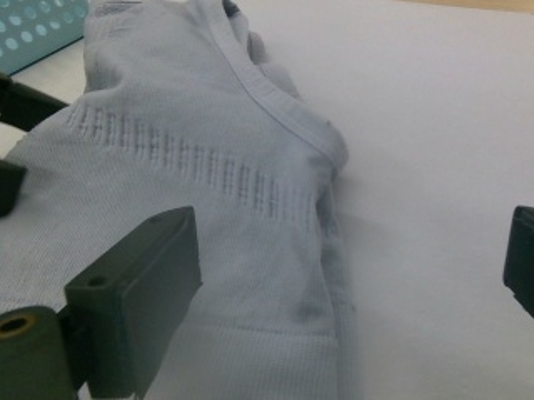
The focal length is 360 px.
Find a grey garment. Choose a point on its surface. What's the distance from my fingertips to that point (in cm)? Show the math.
Where the fingertips would meet: at (346, 220), depth ≈ 11.2 cm
Grey garment: at (182, 132), depth ≈ 16.8 cm
Forward = object depth − fingertip depth = 16.8 − 11.2 = 5.6 cm
Right of the fingertips ≈ -7.2 cm
Down from the fingertips ≈ -3.8 cm
Total distance = √(forward² + right² + down²) = √(5.6² + (-7.2)² + (-3.8)²) = 9.9 cm
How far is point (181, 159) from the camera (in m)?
0.165
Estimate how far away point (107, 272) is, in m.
0.066
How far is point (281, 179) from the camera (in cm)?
16.7
